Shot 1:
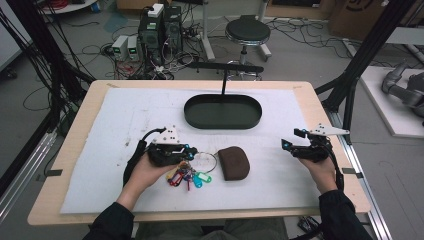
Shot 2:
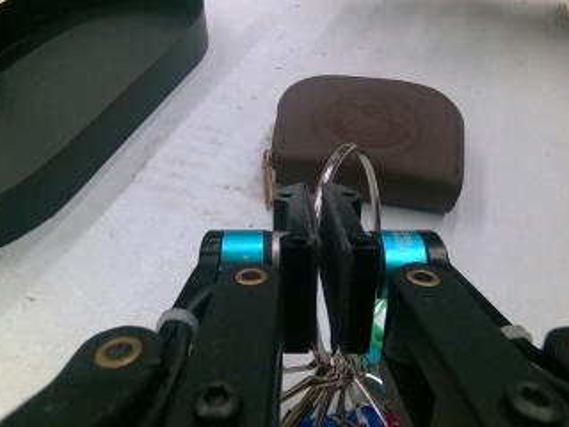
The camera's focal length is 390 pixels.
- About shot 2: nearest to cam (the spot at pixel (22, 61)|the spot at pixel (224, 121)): spot at pixel (224, 121)
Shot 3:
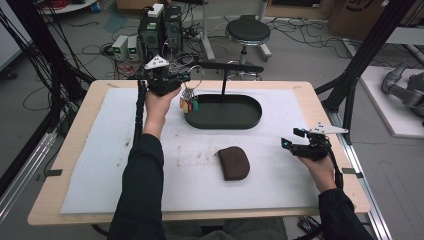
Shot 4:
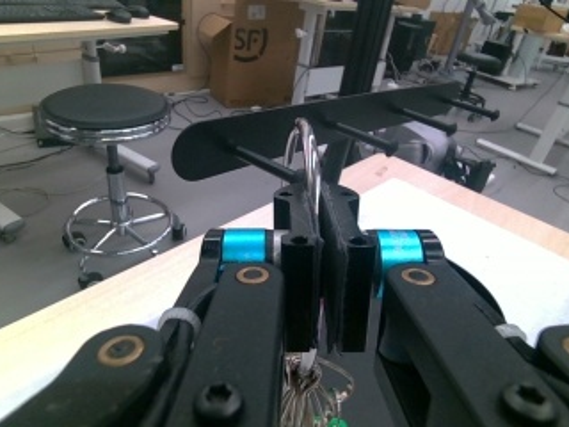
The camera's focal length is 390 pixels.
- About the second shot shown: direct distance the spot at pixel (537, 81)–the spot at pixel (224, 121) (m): 0.242
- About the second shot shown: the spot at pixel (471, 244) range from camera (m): 0.203
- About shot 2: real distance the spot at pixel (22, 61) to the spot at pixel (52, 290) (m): 0.220
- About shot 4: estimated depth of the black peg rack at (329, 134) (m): 0.206
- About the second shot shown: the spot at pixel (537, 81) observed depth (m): 0.298
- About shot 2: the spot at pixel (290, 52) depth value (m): 0.316
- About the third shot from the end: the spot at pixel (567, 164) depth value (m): 0.243
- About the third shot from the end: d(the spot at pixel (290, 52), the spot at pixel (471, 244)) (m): 0.208
